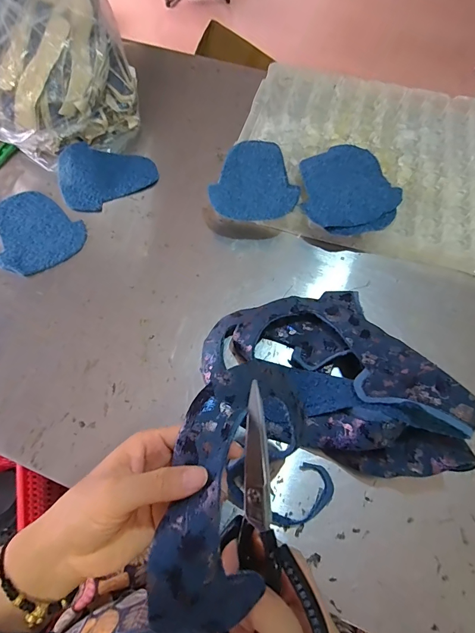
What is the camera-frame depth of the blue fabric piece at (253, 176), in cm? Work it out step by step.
Edges: (207, 190), (299, 190)
Real span across the view ≈ 13.9 cm
Span in the image = 299 - 207 = 92 px
Focal length ≈ 350 px
Depth = focal length × real span / span in the image = 350 × 13.9 / 92 = 52.9 cm
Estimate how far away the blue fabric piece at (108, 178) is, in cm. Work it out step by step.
Edges: (58, 156), (158, 178)
Real span across the view ≈ 16.7 cm
Span in the image = √((158 - 58)² + (178 - 156)²) = 102 px
Depth = focal length × real span / span in the image = 350 × 16.7 / 102 = 57.3 cm
